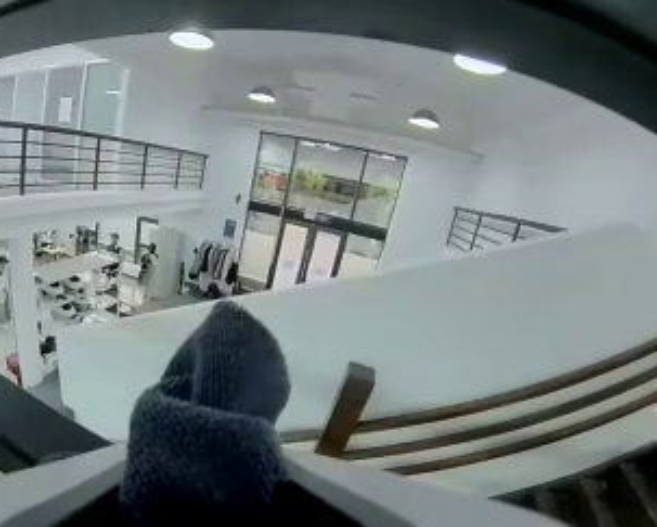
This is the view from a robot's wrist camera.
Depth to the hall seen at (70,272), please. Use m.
~3.86 meters
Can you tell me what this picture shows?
It shows a bright, white two-level interior seen from a staircase, with tall glass doors, railings, a rack of clothes, cluttered tables below and a dark knitted fabric shape in the foreground.
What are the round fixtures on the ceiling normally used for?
They are used to light the room.
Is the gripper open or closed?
No gripper is clearly visible.
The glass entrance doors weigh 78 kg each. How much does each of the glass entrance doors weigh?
Each glass entrance door weighs 78 kg.
